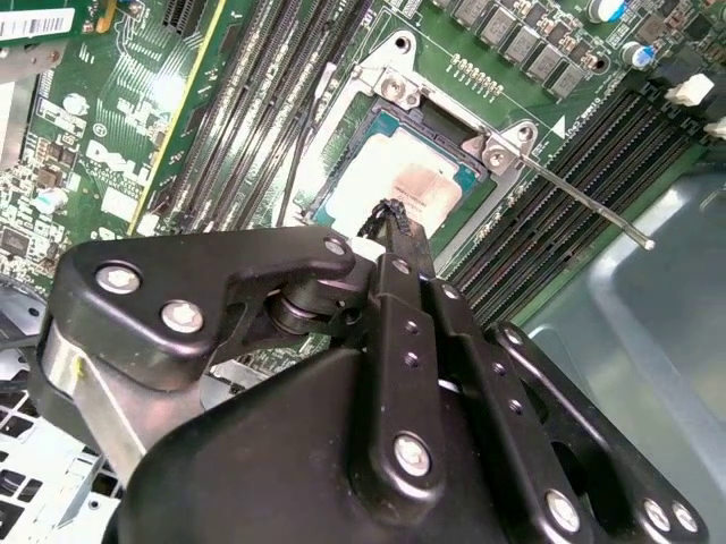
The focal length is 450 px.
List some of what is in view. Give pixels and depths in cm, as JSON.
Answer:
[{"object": "lever", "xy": [590, 205], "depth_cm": 17.3}, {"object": "cpu", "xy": [401, 181], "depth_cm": 17.3}]

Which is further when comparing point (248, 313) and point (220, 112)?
point (220, 112)

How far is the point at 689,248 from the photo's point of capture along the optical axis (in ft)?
0.542

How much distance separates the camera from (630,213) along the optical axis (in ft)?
0.603

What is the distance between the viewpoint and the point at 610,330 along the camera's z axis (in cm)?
17.5

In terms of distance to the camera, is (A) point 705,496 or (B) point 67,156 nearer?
(A) point 705,496

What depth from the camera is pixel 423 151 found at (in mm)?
167

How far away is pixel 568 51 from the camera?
15.4cm

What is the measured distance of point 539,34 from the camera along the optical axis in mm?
151

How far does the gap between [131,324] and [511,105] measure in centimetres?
14.9

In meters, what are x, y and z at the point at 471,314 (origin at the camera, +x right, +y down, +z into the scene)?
(0.031, 0.013, 0.127)

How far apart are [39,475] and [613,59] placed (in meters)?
0.314

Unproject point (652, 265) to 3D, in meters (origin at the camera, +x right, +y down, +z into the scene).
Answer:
(0.115, -0.001, 0.175)

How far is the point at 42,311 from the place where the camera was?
241 mm

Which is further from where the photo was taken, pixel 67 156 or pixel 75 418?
pixel 67 156

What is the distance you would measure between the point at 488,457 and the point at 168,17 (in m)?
0.158

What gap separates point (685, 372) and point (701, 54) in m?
0.108

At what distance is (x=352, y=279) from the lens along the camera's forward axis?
0.118 metres
